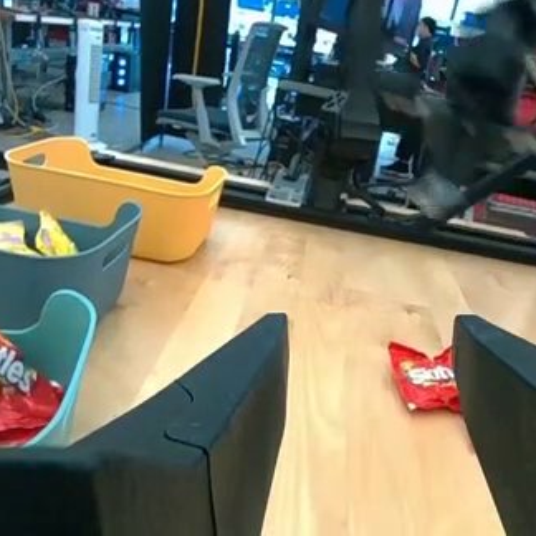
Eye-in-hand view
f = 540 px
### So in this frame, is the yellow packet near x=53, y=244 off to the right or the left of the gripper?
Left.

### In the picture, would the red candy packet near x=424, y=379 be moved right or left to get to the yellow packet near x=53, y=244?
Left.

### Down or up in the picture: which way must the red candy packet near x=424, y=379 go to end up at the yellow packet near x=53, y=244?
Up.

### If we drive the gripper forward 20 centimeters, do the fingertips stop short of the point where they'd be even with the yellow packet near x=53, y=244? (Y/N)
Y.

